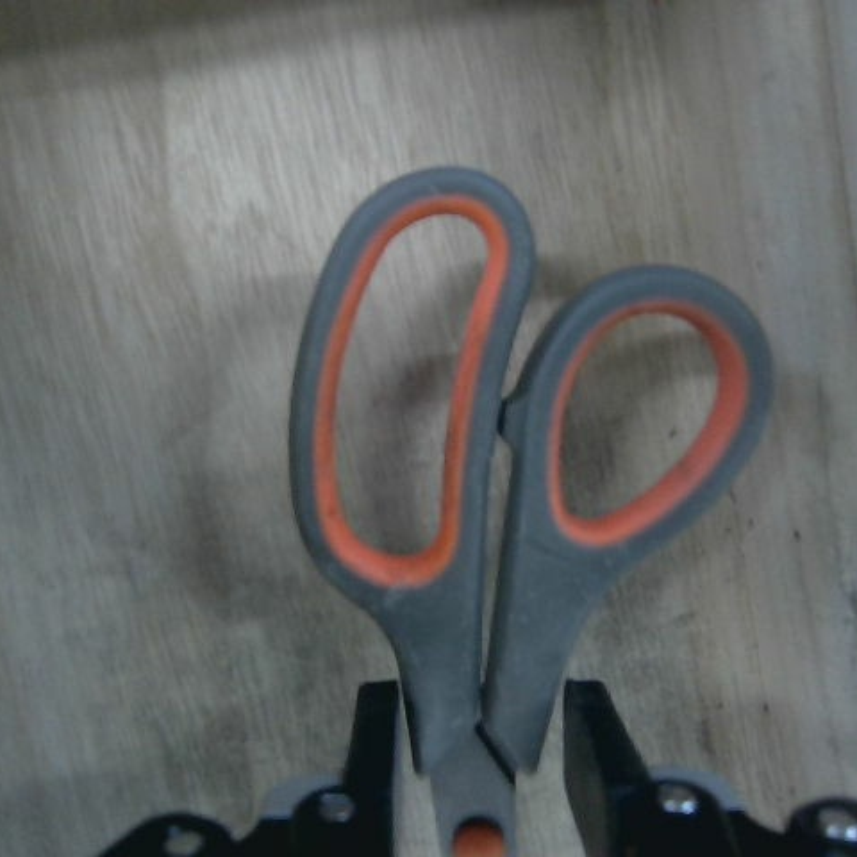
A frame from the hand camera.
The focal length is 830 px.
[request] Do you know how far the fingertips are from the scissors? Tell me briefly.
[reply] Approximately 1.9 cm.
